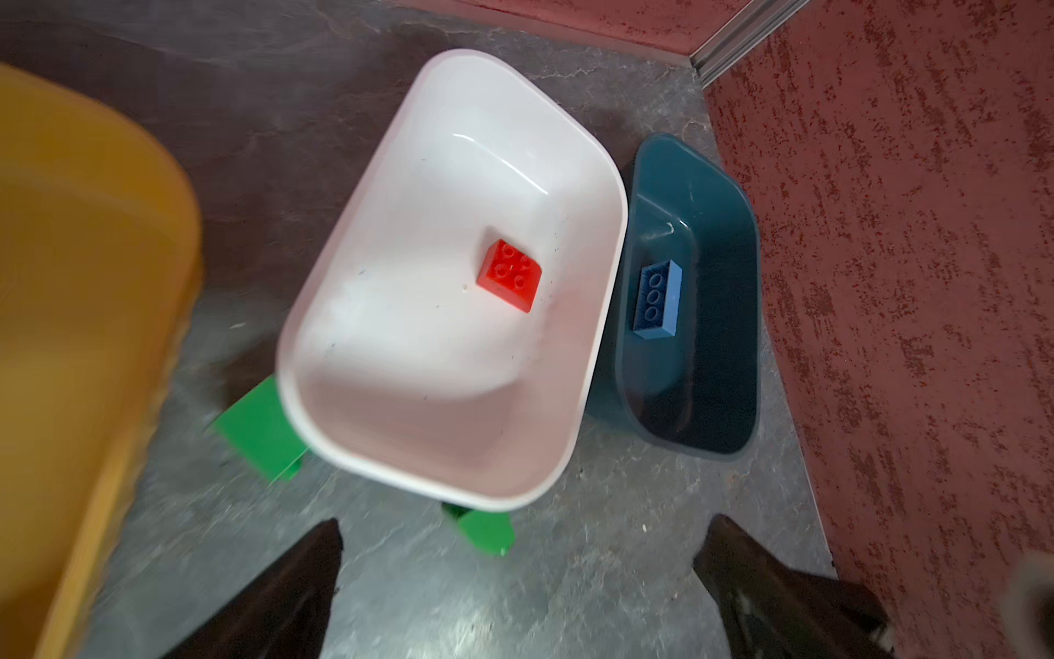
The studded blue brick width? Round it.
about 4 cm

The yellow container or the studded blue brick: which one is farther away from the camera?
the studded blue brick

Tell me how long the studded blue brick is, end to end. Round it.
about 7 cm

